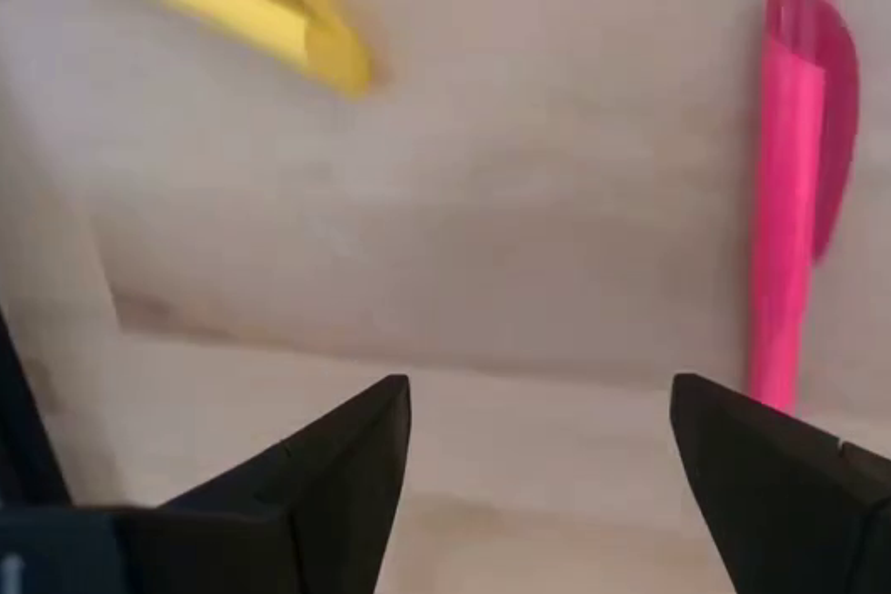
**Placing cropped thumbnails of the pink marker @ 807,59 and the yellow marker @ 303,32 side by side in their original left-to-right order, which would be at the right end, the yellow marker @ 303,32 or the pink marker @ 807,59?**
the pink marker

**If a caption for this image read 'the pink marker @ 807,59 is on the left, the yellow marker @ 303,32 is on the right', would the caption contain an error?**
yes

